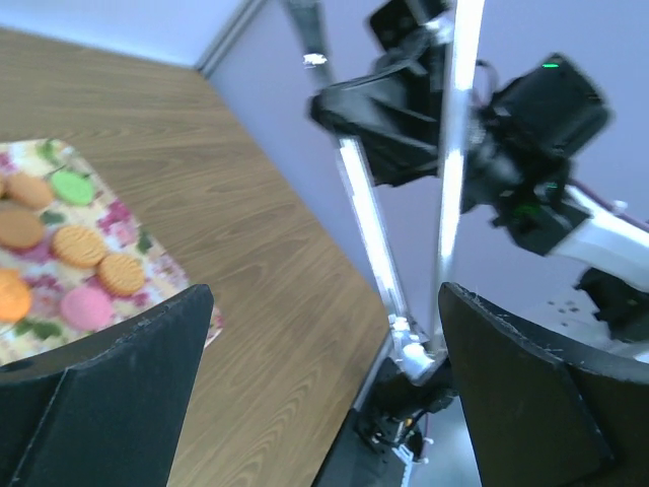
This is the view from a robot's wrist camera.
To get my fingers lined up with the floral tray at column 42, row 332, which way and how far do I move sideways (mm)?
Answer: Best guess: 245 millimetres to the left.
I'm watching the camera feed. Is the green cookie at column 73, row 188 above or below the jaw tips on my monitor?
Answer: The green cookie at column 73, row 188 appears above the jaw tips in the image.
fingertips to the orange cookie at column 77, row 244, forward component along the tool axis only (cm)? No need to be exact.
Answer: 18 centimetres forward.
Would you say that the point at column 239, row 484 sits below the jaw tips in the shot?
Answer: Yes.
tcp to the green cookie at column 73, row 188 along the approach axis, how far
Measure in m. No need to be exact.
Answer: It's 0.25 metres.
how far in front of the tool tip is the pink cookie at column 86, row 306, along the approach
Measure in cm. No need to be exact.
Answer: Around 11 centimetres forward.
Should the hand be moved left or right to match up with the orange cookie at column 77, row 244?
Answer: Left, that's it.
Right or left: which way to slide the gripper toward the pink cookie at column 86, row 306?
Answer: Left for the pink cookie at column 86, row 306.
